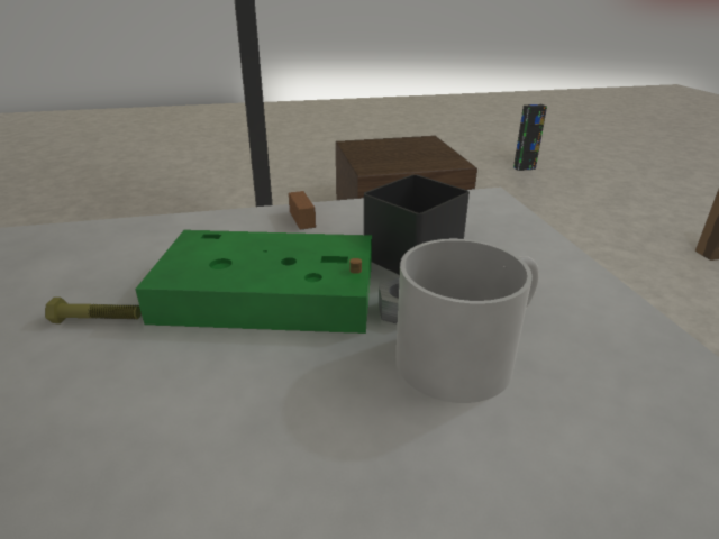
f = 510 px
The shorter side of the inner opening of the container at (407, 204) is 6.6 centimetres.
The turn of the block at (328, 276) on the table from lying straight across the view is 3 degrees.
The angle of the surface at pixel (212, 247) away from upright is 90 degrees.
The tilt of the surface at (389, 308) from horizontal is 89 degrees.
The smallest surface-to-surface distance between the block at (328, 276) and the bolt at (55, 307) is 0.5 centimetres.
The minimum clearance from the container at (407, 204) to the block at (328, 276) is 0.8 centimetres.
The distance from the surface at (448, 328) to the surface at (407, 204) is 24.8 centimetres.
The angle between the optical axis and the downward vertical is 60 degrees.
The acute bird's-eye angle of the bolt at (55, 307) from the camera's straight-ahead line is 88 degrees.
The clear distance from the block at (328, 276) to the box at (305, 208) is 7.8 centimetres.
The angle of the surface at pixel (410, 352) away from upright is 0 degrees.
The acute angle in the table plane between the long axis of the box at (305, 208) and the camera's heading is 19 degrees.
